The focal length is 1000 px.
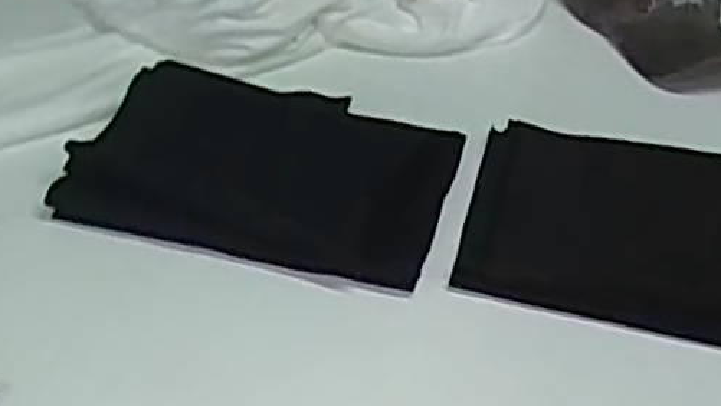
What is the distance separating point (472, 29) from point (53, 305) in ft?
1.85

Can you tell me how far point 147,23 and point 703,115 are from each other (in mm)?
592

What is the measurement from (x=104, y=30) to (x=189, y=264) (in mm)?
398

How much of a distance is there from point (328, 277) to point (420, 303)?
8.0cm

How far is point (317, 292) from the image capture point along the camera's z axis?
0.83 m

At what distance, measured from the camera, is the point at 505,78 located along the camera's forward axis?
3.448 ft

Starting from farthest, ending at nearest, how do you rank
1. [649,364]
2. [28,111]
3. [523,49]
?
[523,49] > [28,111] > [649,364]

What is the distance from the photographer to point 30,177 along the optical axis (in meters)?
0.92

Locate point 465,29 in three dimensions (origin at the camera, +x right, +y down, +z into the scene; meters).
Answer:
(0.120, -0.197, 1.130)

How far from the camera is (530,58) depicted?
106.7 cm

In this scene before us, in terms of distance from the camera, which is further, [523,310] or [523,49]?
[523,49]

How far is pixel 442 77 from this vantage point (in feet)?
3.49

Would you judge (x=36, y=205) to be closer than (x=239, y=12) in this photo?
Yes

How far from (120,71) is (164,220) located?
0.750ft

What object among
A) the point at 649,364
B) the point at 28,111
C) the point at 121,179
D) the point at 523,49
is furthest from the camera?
the point at 523,49

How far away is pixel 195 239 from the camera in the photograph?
0.84 meters

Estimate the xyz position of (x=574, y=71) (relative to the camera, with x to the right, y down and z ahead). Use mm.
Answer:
(234, -143, 1078)

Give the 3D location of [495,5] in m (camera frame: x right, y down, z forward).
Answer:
(0.152, -0.222, 1.113)

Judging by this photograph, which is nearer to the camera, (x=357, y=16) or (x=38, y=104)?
(x=38, y=104)

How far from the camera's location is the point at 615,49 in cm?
114.5

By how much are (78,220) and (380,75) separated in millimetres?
360

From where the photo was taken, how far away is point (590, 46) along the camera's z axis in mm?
1137

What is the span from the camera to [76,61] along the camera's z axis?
1.06m
